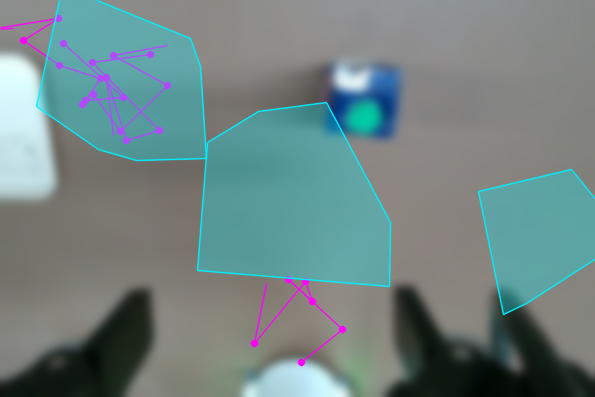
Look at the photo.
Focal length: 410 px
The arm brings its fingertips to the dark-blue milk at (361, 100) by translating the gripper 7.0 cm right, 7.5 cm up and 22.7 cm forward.
